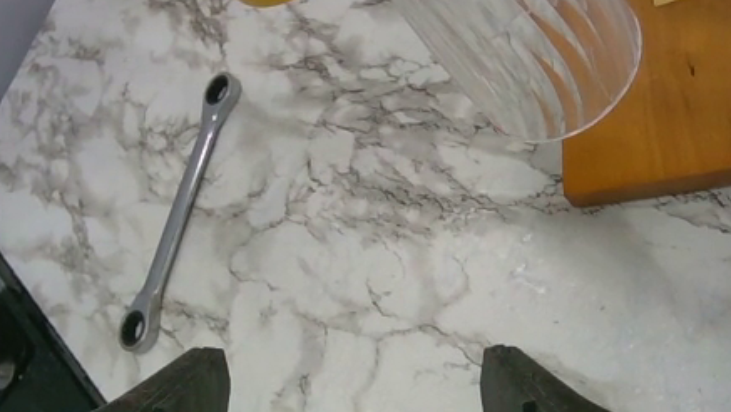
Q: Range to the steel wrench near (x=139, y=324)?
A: approximately 51.8 centimeters
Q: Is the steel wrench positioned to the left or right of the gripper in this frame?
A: left
